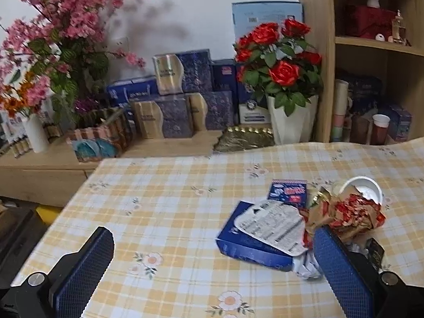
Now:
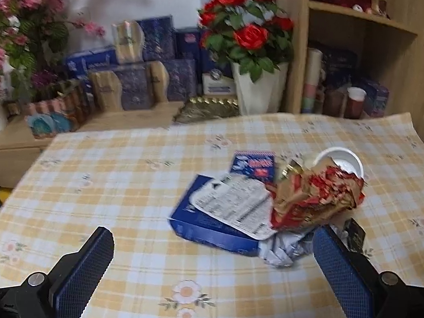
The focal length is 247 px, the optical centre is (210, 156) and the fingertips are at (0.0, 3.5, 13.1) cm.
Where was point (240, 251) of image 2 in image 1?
[277, 266]
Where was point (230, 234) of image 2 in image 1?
[269, 252]
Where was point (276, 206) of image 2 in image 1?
[307, 228]
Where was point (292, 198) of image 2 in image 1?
[321, 221]
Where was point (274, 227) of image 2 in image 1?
[305, 245]
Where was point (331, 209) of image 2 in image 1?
[352, 230]
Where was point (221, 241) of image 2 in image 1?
[261, 258]
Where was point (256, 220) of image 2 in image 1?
[291, 240]
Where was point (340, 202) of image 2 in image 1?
[360, 224]
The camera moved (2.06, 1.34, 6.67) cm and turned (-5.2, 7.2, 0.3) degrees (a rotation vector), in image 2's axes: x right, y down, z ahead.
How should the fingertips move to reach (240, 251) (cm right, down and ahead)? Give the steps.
In image 1: (277, 266)
Lens distortion: too large to triangulate
Estimated depth ≈ 33.4 cm
Right of the camera ≈ 4.3 cm
Down from the camera ≈ 13.6 cm
Offset = (right, down, depth) - fingertips = (4.3, 13.6, 33.4) - (0.0, 3.5, 13.1) = (4.3, 10.1, 20.3) cm
If I closed now, would that point be between the fingertips? no
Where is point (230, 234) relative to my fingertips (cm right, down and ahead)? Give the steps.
In image 1: (269, 252)
Lens distortion: too large to triangulate
Estimated depth ≈ 33.9 cm
Right of the camera ≈ 2.8 cm
Down from the camera ≈ 11.1 cm
Offset = (right, down, depth) - fingertips = (2.8, 11.1, 33.9) - (0.0, 3.5, 13.1) = (2.8, 7.6, 20.8) cm
If I closed now, would that point be between the fingertips? no
